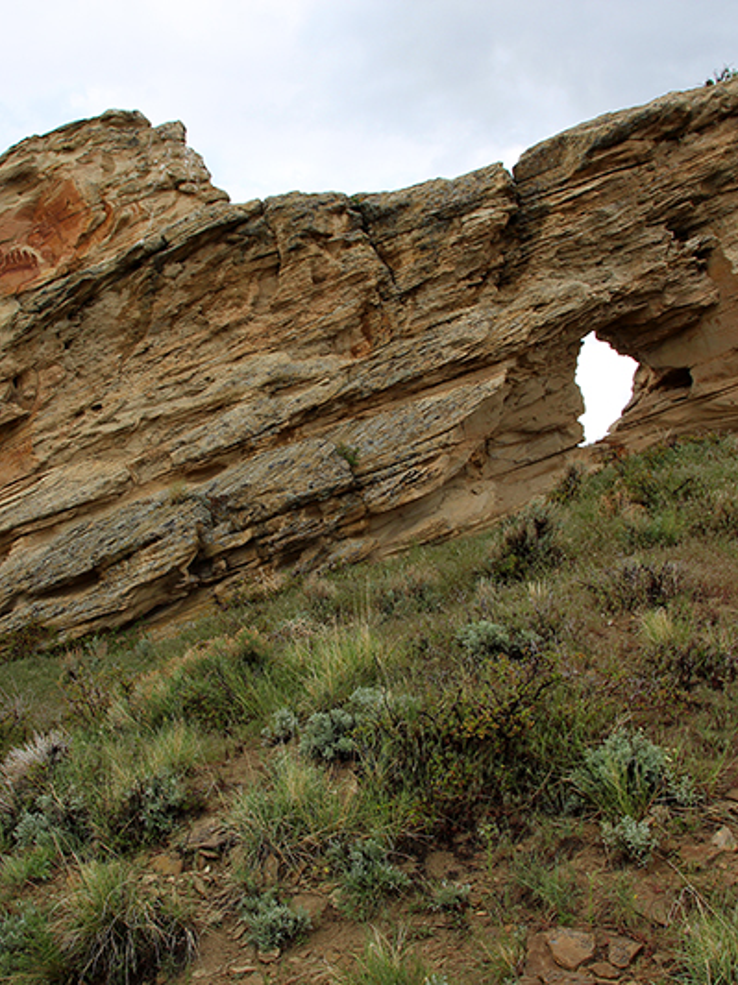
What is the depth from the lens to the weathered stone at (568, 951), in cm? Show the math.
Edge pixels: (546, 943), (595, 943)
True size across the line of sight: about 23.9 cm
Size in pixels = 595 - 546 = 49 px
Focal length: about 710 px
Distance = focal length * true size / size in pixels = 710 * 23.9 / 49 = 346.3 cm
